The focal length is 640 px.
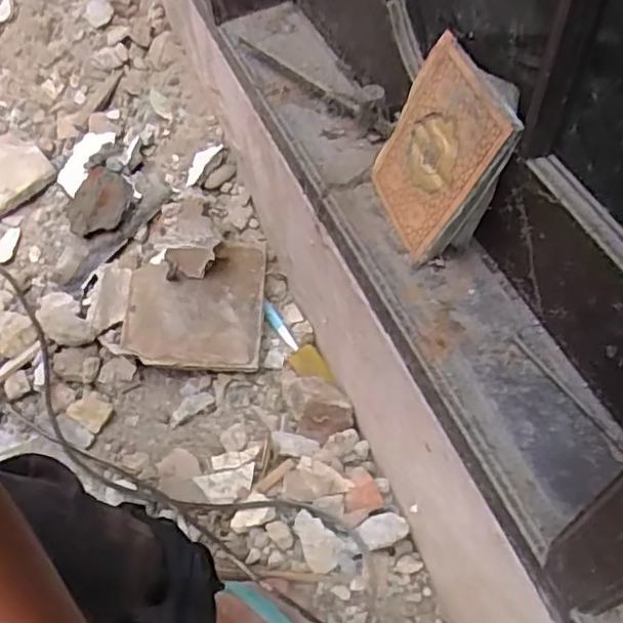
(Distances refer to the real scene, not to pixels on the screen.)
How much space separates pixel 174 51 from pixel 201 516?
766mm

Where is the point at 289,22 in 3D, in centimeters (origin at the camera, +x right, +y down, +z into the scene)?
(-2.7, -35.8, 79.8)

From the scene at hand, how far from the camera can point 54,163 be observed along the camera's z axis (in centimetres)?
115.1

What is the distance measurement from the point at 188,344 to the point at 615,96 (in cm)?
66.1

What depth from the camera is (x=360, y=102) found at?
662 mm

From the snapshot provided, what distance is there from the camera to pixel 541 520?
0.46 metres

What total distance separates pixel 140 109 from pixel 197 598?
0.93 metres

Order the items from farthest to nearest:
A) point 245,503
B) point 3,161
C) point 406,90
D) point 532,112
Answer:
point 3,161
point 245,503
point 406,90
point 532,112

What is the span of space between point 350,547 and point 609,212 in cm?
51.8

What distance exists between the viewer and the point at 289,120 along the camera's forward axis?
2.318 feet

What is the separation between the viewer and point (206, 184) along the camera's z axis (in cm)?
106.3

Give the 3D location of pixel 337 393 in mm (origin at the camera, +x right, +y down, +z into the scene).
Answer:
(35, 112, 873)

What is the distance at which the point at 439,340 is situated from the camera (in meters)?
0.55

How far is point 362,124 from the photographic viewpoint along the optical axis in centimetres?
67.5

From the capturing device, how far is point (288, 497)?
31.62 inches

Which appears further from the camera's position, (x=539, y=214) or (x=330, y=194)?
(x=330, y=194)

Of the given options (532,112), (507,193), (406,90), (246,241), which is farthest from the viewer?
(246,241)

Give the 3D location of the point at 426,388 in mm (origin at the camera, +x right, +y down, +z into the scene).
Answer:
(97, 65, 543)

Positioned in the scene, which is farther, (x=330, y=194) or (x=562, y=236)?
(x=330, y=194)

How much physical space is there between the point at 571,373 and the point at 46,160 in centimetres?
98.4

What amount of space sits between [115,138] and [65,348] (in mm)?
378

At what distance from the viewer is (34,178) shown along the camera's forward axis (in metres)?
1.15

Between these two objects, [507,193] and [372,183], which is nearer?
[507,193]
